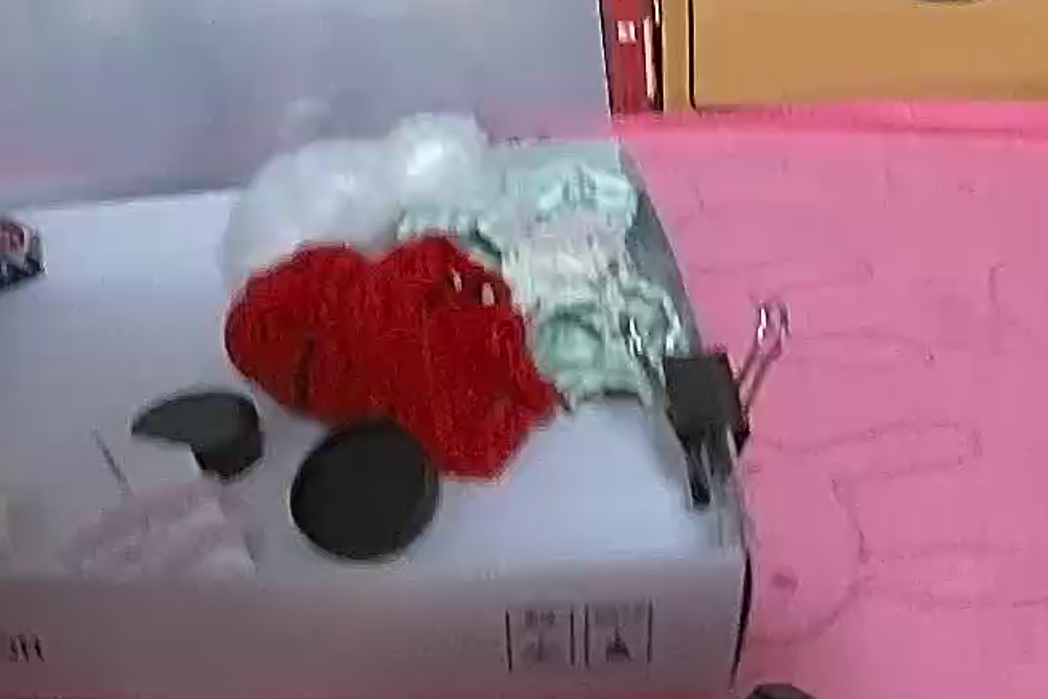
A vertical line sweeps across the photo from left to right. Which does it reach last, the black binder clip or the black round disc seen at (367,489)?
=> The black binder clip.
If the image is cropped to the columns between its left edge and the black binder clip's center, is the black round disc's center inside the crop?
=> Yes.
